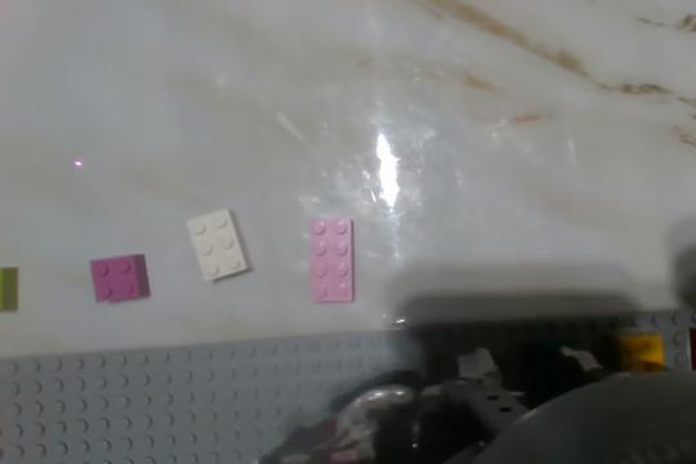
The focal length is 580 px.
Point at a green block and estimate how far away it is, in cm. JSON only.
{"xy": [7, 271], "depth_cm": 21.8}
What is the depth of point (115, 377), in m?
0.222
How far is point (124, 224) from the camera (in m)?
0.225
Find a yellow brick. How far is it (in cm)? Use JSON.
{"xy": [639, 348], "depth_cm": 22.6}
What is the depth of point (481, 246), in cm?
23.1
